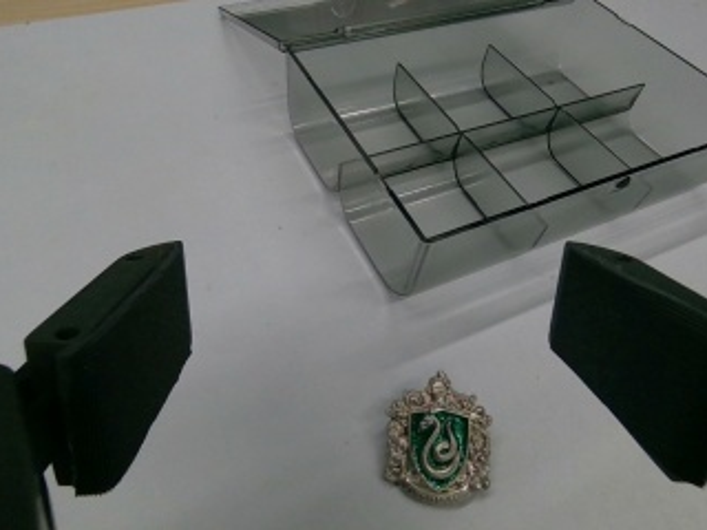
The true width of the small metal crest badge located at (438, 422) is 3.1cm.
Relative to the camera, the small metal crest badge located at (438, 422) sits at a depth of 15.1cm.
